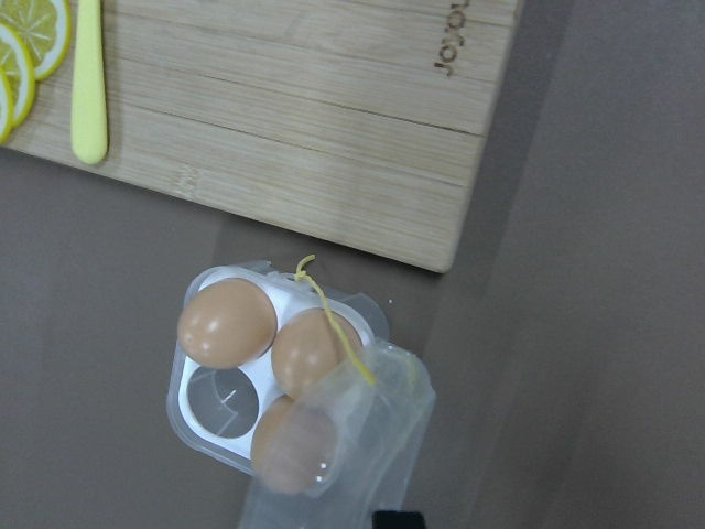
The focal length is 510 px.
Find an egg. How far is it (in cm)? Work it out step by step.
Pixel: (226, 330)
Opposite edges: (180, 345), (271, 303)
Span in the image = √((271 − 180)² + (345 − 303)²) = 100 px
Physical span ≈ 4.7 cm
Depth = focal length × physical span / span in the image = 510 × 4.7 / 100 = 24.0 cm
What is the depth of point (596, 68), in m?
0.220
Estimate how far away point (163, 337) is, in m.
0.314
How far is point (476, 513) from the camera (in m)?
0.269
